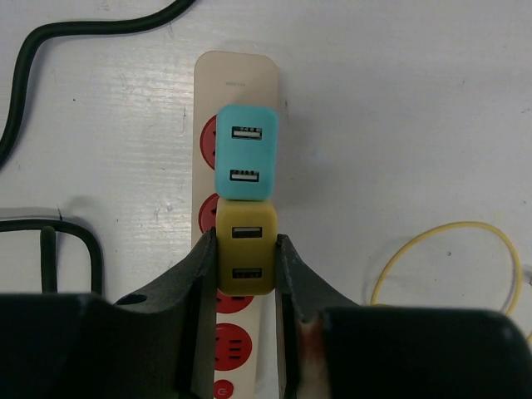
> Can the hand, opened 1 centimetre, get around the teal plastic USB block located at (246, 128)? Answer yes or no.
no
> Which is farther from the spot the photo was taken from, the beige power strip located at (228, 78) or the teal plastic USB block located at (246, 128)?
Probably the beige power strip.
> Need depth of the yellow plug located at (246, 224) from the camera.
Close to 13.3 centimetres.
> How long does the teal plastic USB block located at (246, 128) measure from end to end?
It's 3.9 centimetres long.
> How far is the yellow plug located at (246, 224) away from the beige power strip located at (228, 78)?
approx 8.5 centimetres
